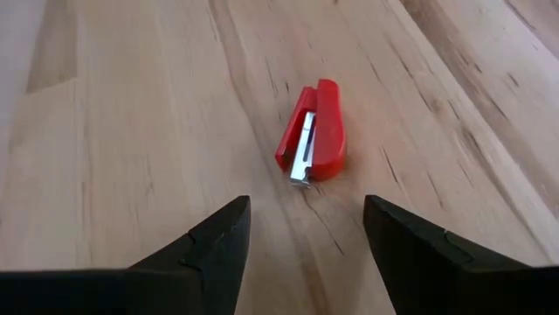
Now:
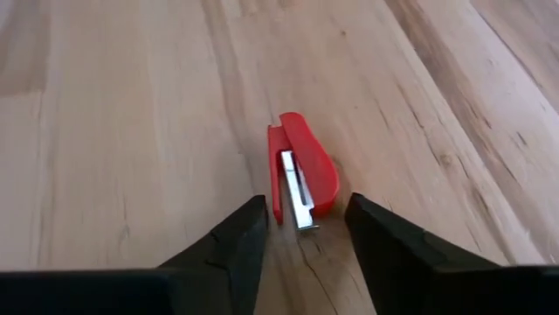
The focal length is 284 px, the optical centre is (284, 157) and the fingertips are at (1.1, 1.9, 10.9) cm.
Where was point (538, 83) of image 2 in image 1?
[530, 25]
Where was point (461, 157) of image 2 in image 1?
[452, 102]
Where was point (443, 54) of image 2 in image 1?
[432, 8]
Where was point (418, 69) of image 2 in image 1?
[408, 24]
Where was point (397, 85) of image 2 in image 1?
[388, 41]
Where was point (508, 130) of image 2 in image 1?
[499, 73]
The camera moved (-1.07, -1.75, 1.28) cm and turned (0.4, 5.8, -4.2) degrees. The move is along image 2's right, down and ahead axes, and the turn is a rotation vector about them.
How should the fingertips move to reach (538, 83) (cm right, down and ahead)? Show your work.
In image 1: (530, 25)
Lens distortion: small
With the camera's turn undone = (530, 25) rotated by (-0.4, -5.8, 4.2) degrees = (491, 53)
Shift in x = 491 - 538 = -47 px
Pixels from centre = 491 - 284 = 207 px
Depth = (focal length · move right - pixels from centre · move ahead) / shift = (284 · (-1.07) - 207 · 1.28) / (-47) = (-303.88 - 264.96) / (-47) = -568.84 / (-47) = 12.1 cm
Right of the camera ≈ 11.0 cm
Down from the camera ≈ -3.2 cm
From the fingertips = (right, down, depth) - fingertips = (11.0, -3.2, 12.1) - (1.1, 1.9, 10.9) = (9.9, -5.1, 1.2) cm
Would the fingertips close on that exact spot? no
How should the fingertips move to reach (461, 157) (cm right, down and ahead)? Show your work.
In image 1: (452, 102)
Lens distortion: small
With the camera's turn undone = (452, 102) rotated by (-0.4, -5.8, 4.2) degrees = (418, 118)
Shift in x = 418 - 461 = -43 px
Pixels from centre = 418 - 284 = 134 px
Depth = (focal length · move right - pixels from centre · move ahead) / shift = (284 · (-1.07) - 134 · 1.28) / (-43) = (-303.88 - 171.52) / (-43) = -475.4 / (-43) = 11.1 cm
Right of the camera = (x - centre x) · depth / focal length = (461 - 284) · 11.1 / 284 = 6.9 cm
Down from the camera = (y - centre y) · depth / focal length = (157 - 157) · 11.1 / 284 = 0.0 cm
From the fingertips = (right, down, depth) - fingertips = (6.9, 0.0, 11.1) - (1.1, 1.9, 10.9) = (5.8, -1.9, 0.2) cm
Would the fingertips close on that exact spot? no
